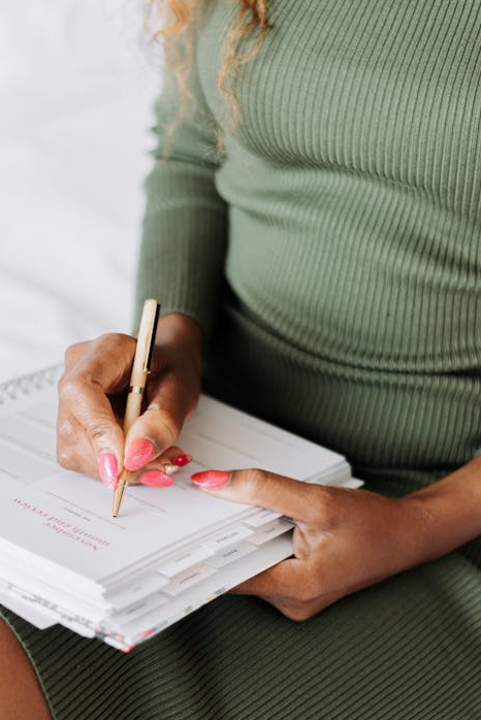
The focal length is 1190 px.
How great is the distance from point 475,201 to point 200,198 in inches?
11.6

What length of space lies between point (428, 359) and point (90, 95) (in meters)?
0.69

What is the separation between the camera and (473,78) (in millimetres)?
832

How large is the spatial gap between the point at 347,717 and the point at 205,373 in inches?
14.3

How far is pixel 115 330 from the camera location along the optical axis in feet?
3.85

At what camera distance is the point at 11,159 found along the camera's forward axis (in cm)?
135

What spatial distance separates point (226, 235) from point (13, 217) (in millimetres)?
314

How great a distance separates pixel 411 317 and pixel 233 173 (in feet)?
0.67

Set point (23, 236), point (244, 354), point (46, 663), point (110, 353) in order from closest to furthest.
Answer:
point (46, 663)
point (110, 353)
point (244, 354)
point (23, 236)

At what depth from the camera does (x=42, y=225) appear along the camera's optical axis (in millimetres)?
1273

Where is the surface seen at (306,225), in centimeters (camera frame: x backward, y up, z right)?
(-92, 10, 5)

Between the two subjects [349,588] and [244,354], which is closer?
[349,588]

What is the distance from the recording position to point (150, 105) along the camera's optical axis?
4.68ft

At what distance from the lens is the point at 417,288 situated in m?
0.90

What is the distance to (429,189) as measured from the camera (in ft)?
2.82

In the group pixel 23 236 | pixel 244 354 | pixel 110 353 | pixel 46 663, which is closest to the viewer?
pixel 46 663

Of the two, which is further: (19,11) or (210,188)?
(19,11)

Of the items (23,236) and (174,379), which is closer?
(174,379)

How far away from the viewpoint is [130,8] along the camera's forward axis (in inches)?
54.5

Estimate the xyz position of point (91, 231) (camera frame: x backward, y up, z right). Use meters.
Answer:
(-1.27, 0.14, -0.16)

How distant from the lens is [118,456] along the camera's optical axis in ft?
2.39

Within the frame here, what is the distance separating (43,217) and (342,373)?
48 cm

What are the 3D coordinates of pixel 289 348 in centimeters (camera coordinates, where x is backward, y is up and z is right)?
(-97, 1, 4)
